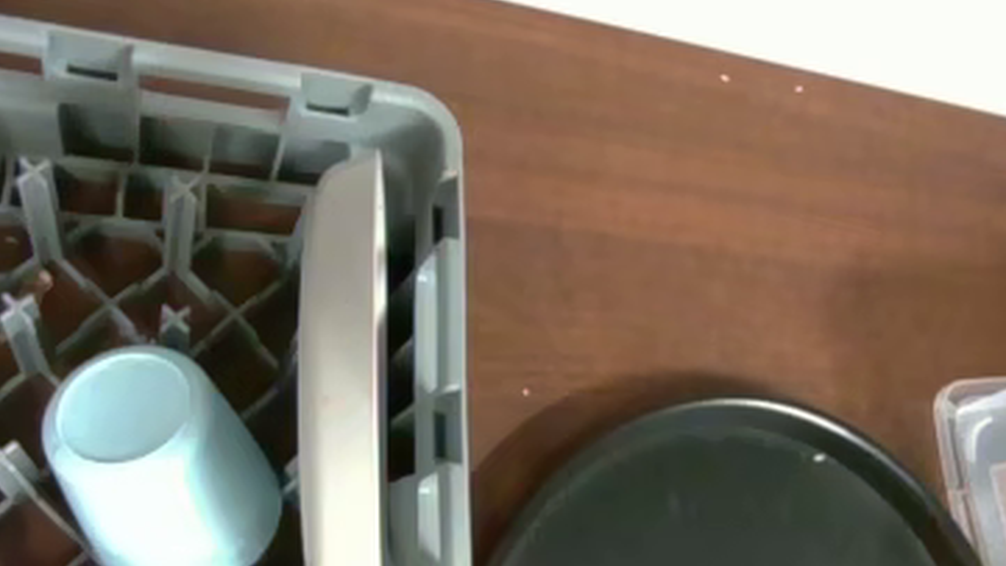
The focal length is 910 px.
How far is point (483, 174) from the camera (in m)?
0.522
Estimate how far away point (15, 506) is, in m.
0.374
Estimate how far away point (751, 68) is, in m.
0.630
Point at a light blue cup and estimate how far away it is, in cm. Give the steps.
Position in the image: (163, 469)
Edges: (75, 514), (244, 429)
Size in pixels = √((244 - 75)² + (514 - 429)²) = 189 px
Physical size ≈ 6.3 cm
Distance from the camera = focal length · physical size / size in pixels = 910 · 6.3 / 189 = 30.3 cm
